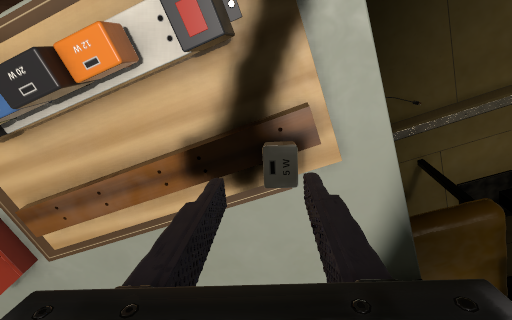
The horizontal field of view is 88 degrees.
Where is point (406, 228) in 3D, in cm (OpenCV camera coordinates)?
(22.3, 10.2, 39.4)

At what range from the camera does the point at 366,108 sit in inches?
12.85

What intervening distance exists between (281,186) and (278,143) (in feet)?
0.156

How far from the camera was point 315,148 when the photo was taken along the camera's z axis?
33.9 cm

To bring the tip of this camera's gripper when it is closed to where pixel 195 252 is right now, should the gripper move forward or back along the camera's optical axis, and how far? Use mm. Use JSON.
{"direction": "back", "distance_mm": 79}

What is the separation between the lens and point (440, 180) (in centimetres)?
97.9

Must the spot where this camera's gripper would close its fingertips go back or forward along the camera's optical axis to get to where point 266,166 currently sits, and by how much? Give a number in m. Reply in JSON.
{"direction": "forward", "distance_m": 0.067}

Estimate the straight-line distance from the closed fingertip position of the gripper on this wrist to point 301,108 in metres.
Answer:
0.132

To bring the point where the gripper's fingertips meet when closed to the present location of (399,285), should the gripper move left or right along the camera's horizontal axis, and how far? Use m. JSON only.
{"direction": "right", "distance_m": 0.031}

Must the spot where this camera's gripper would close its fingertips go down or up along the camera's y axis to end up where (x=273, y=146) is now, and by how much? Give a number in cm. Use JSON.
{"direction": "up", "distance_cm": 3.7}

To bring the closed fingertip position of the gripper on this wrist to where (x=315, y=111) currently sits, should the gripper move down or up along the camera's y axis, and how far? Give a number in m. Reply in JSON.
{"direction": "up", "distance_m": 0.082}

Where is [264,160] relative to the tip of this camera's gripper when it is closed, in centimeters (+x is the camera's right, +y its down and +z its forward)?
(0.2, -2.3, 6.7)

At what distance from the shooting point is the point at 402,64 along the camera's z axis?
1082 millimetres

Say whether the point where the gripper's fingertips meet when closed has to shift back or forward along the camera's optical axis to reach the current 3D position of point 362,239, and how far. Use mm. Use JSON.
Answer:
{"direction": "back", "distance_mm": 97}

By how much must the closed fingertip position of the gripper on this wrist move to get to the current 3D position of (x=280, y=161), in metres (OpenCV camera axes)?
(0.019, -0.022, 0.065)

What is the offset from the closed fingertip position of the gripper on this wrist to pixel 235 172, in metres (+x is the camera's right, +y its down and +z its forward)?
(-0.034, -0.006, 0.153)

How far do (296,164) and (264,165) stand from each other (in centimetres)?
3.3

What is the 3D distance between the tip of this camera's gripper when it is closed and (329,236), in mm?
96

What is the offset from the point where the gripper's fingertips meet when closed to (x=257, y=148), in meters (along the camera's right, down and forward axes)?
(-0.005, -0.037, 0.113)

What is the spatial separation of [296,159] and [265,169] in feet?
0.110
